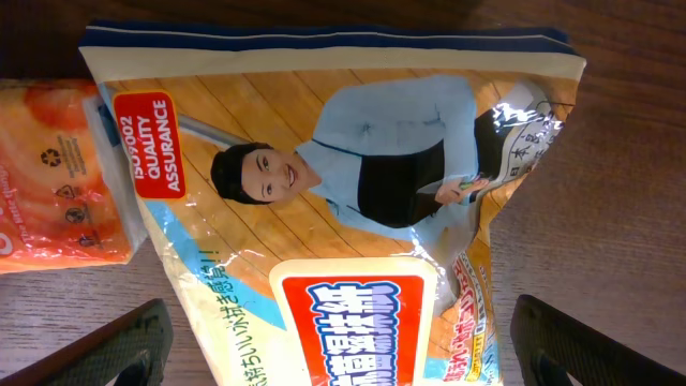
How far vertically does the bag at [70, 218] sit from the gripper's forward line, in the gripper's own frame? up 2.3 centimeters
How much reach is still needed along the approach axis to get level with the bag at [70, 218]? 1.3 centimeters
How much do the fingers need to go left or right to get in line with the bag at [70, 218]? left 7.6 centimeters
